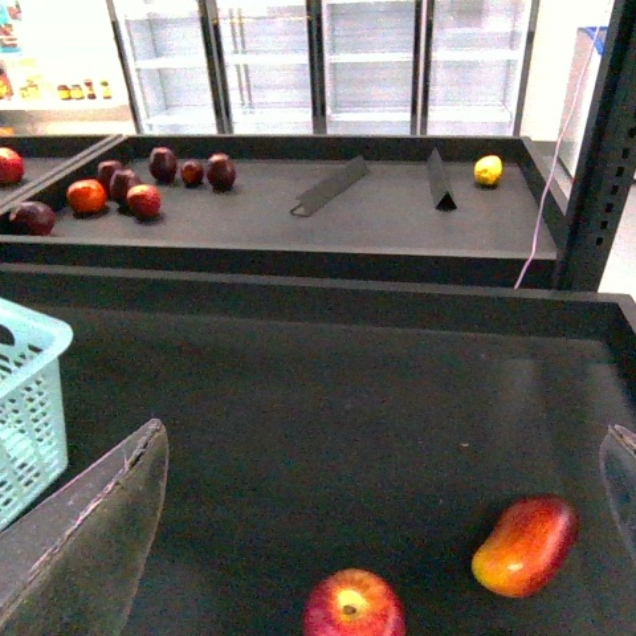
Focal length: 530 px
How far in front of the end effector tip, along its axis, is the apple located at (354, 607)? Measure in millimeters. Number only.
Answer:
168
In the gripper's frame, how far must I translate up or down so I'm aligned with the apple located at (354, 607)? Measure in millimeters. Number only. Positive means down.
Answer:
326
